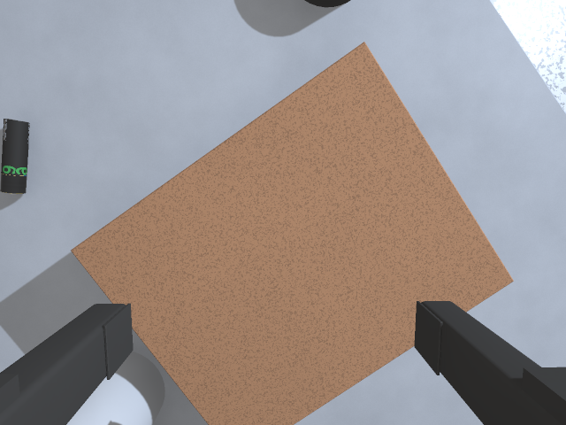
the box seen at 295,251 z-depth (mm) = 209
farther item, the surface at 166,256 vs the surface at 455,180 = surface at 455,180
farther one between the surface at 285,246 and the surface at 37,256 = surface at 37,256
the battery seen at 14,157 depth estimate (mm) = 231
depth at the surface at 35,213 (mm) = 248
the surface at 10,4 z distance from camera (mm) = 232
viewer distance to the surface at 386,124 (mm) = 202
